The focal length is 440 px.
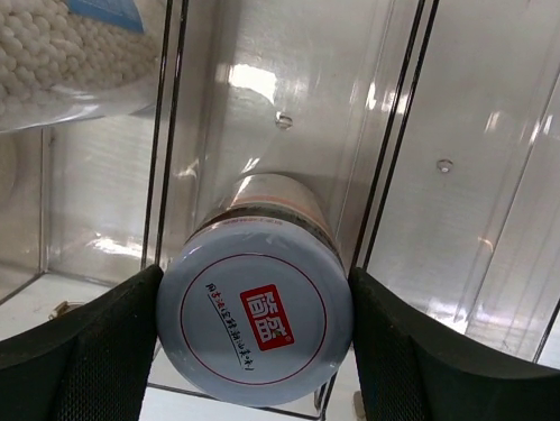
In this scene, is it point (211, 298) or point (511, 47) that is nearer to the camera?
point (211, 298)

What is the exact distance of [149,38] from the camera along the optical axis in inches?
6.83

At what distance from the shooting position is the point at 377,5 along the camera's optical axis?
19.5 centimetres

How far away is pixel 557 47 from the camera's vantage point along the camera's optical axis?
0.642 feet

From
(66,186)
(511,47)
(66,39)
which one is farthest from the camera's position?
(66,186)

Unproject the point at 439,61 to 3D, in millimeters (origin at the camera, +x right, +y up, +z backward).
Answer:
(72, 67, -200)

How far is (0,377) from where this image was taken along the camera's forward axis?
0.199ft

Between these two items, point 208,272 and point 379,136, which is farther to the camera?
point 379,136

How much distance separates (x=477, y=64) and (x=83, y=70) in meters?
0.17

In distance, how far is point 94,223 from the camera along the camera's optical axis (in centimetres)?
23.3

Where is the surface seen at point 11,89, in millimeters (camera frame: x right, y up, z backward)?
(-63, 29, -102)

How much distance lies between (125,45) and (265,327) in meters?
0.11

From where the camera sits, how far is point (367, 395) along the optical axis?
0.384 feet

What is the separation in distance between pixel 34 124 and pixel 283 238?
7.8 cm

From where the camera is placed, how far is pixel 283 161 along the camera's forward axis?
0.713 feet

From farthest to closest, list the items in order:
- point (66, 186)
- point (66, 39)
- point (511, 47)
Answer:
point (66, 186), point (511, 47), point (66, 39)

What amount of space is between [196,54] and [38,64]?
10.6 centimetres

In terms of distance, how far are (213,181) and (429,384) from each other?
0.549 ft

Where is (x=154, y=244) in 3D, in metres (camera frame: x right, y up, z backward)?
(-0.067, -0.018, -0.234)

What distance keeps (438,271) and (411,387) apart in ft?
0.52

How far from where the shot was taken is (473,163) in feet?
0.69

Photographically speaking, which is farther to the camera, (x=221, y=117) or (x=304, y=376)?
(x=221, y=117)

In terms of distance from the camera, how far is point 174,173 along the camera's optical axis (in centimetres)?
22.2
